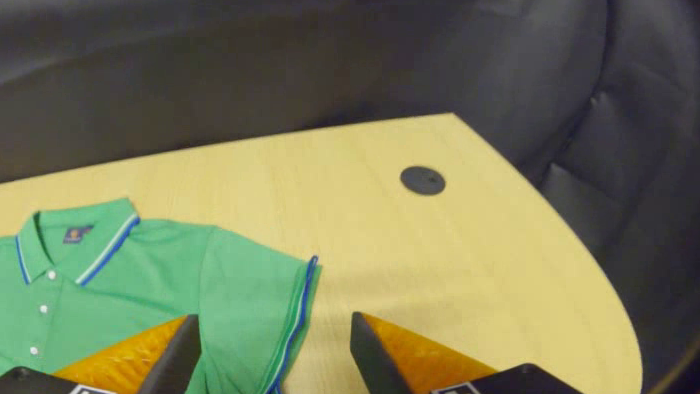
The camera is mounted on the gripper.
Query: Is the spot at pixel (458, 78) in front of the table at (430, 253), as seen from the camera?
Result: No
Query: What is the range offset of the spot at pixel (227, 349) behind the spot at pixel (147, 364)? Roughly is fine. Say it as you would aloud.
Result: Twelve centimetres
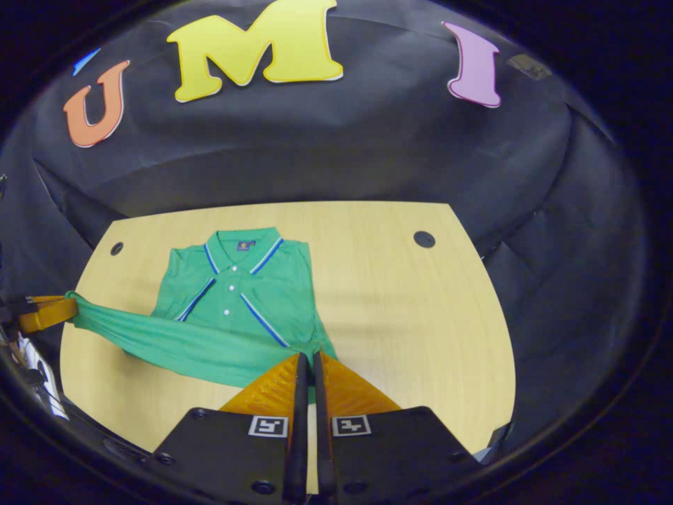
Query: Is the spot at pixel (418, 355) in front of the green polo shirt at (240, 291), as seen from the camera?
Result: Yes
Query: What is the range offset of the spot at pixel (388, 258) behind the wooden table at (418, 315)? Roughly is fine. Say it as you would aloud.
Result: Nine centimetres
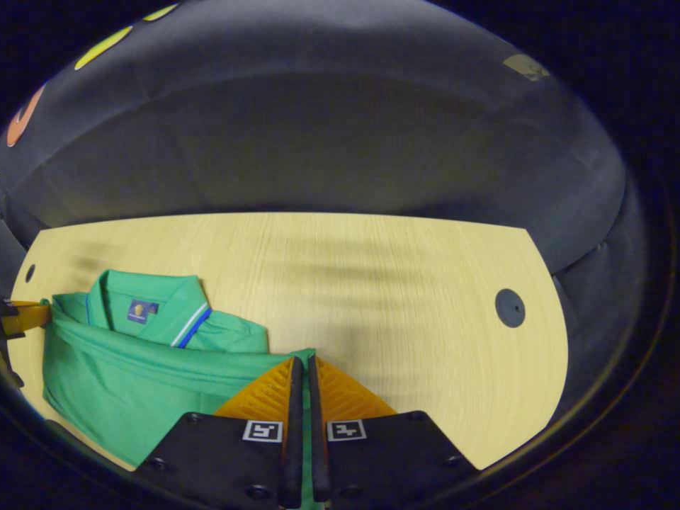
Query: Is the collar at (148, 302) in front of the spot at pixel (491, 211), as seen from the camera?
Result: Yes
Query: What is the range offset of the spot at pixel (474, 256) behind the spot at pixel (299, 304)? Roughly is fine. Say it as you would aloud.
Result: Six centimetres
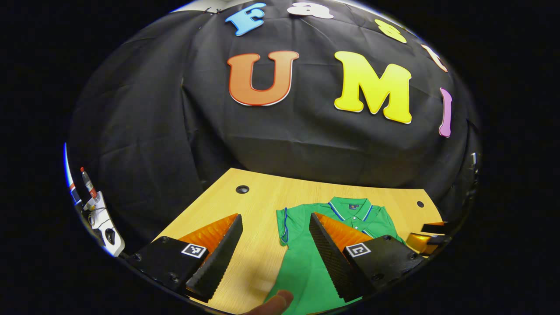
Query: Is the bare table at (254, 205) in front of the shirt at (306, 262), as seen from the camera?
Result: No
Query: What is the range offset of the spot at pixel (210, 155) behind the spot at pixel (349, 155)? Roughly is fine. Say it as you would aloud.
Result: Sixteen centimetres
